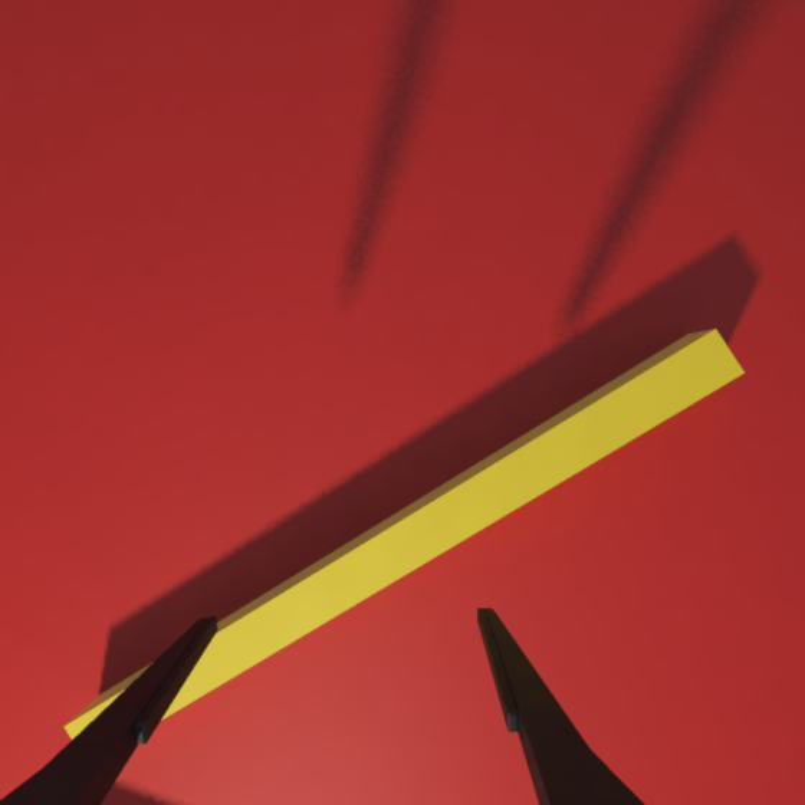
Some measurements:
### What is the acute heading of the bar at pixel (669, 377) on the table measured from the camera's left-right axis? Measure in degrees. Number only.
33

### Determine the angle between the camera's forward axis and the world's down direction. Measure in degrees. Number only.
6

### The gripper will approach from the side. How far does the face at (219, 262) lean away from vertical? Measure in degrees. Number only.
90

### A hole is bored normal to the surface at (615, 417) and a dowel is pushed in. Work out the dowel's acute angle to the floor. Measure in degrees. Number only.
90

